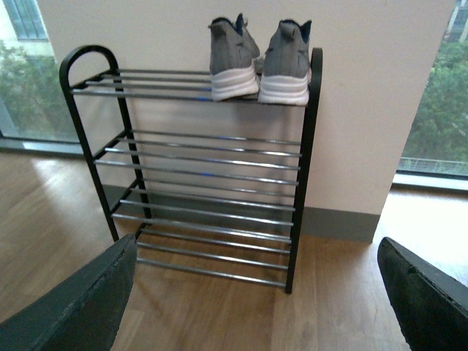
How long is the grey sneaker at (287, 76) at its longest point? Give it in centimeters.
about 12 cm
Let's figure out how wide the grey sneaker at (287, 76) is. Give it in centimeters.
about 7 cm
